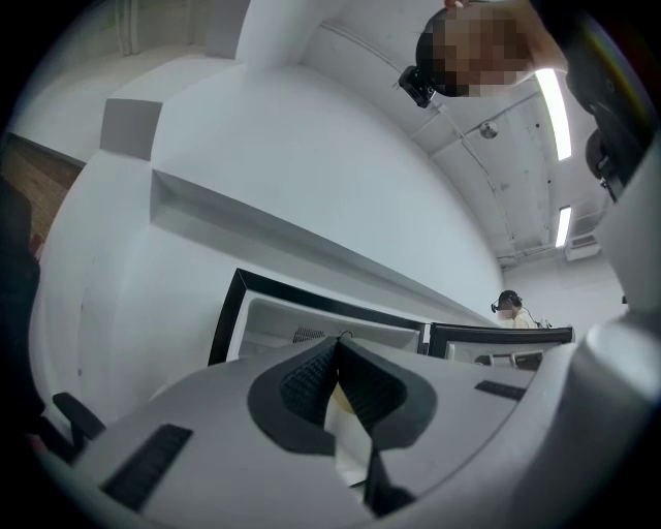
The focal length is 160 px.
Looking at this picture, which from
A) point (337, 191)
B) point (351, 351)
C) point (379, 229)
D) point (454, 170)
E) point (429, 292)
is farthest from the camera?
point (454, 170)

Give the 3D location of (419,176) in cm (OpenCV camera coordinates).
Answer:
(79.9, -80.2, 120.8)

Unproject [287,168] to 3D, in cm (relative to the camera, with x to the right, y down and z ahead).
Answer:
(-18.6, -39.6, 57.8)

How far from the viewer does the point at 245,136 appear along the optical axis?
1.652 ft

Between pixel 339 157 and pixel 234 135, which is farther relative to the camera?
pixel 339 157

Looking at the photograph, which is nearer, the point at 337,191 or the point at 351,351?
the point at 351,351

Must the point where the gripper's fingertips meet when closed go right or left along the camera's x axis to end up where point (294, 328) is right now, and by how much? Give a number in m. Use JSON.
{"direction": "left", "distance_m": 0.111}

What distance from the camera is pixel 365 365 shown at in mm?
77

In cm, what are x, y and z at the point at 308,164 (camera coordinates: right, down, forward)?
(-10.9, -44.9, 63.3)

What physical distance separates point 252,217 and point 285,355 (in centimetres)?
59.9

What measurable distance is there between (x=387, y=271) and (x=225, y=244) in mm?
770

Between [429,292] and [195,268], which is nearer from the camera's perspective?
[195,268]

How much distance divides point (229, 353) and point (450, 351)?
418mm

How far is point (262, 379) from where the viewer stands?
0.056 meters

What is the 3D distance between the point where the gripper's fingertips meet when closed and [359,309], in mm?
173

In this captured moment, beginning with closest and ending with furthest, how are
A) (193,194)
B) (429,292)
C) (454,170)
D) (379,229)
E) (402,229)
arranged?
(193,194), (379,229), (402,229), (429,292), (454,170)

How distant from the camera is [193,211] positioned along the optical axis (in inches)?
20.01

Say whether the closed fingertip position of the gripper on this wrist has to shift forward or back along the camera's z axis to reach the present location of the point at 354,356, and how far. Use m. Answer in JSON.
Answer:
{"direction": "back", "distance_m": 0.025}

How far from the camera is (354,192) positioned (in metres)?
0.738

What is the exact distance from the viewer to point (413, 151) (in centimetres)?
130.5

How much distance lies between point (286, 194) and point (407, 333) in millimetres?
602

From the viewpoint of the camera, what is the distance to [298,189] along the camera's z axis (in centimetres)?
58.7

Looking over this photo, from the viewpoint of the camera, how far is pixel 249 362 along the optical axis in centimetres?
6.8

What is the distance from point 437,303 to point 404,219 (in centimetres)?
82.6

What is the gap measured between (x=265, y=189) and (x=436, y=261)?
1167mm

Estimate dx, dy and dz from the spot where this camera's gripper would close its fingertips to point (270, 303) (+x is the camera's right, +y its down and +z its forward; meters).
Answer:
(-0.094, 0.001, 0.093)

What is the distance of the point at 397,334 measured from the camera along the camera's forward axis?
345 mm
